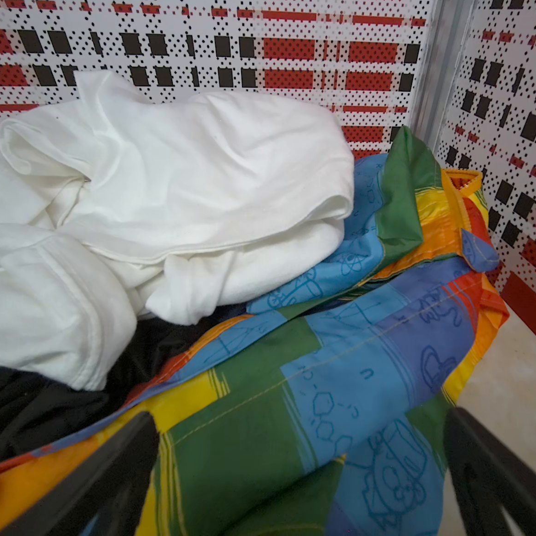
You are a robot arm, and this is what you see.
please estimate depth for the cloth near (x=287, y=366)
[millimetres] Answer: 145
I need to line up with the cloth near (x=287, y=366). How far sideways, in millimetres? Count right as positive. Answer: -6
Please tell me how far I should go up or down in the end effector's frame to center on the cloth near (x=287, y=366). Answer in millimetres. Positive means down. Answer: 22
